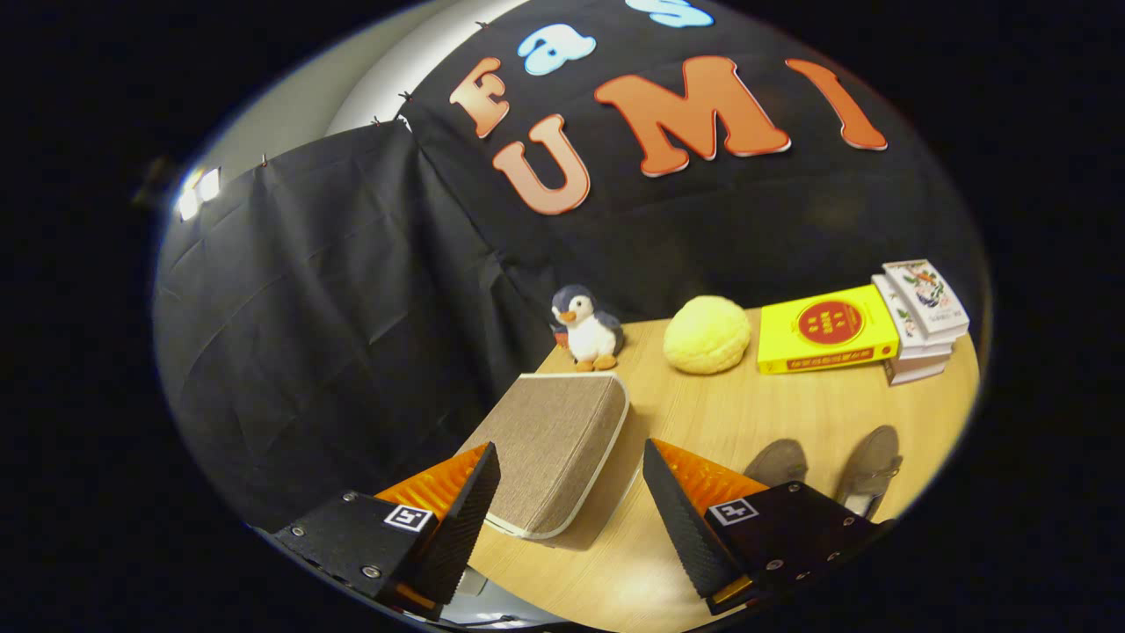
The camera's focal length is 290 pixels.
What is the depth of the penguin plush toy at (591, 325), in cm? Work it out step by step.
Real size ≈ 12.3 cm
Edge pixels: (565, 335), (614, 317)
Size in pixels = √((614 − 565)² + (335 − 317)²) = 52 px
Distance from the camera = focal length × real size ÷ size in pixels = 290 × 12.3 ÷ 52 = 68.6 cm
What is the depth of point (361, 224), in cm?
73.9
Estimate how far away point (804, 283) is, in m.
0.515
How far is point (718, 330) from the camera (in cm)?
45.2
